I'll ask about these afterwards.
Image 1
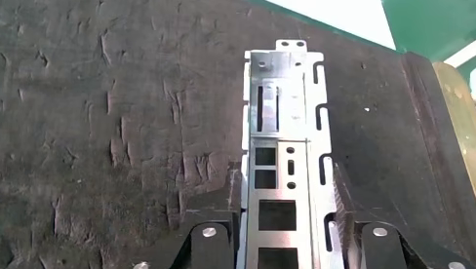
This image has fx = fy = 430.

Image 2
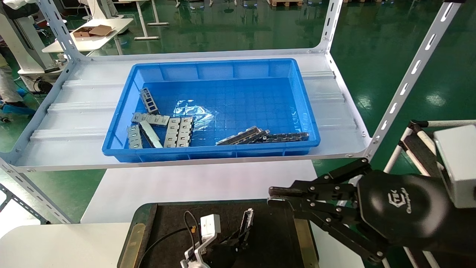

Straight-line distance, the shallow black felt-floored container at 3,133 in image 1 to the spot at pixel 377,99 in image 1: 7.4 inches.
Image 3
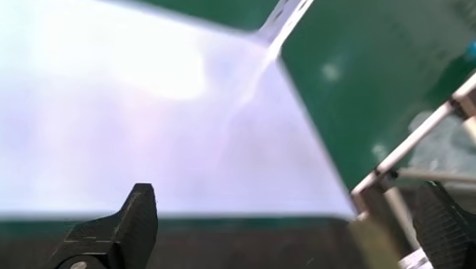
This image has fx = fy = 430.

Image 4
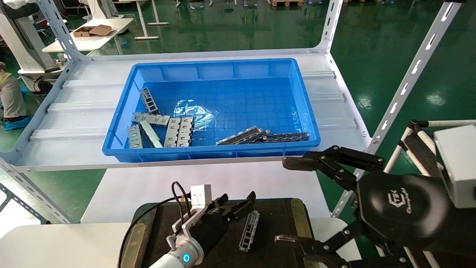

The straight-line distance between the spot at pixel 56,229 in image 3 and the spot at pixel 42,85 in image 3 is 10.5 inches.
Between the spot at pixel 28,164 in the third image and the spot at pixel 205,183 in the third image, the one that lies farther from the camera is the spot at pixel 205,183 in the third image.
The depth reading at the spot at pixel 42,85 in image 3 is 18.1 inches.
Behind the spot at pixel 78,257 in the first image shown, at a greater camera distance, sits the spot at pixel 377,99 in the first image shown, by 4.3 inches.
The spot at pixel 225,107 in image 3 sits 22.4 inches from the camera.
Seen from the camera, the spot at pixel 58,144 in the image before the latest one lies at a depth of 16.7 inches.
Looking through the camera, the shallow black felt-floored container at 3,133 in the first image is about 5.5 inches away.
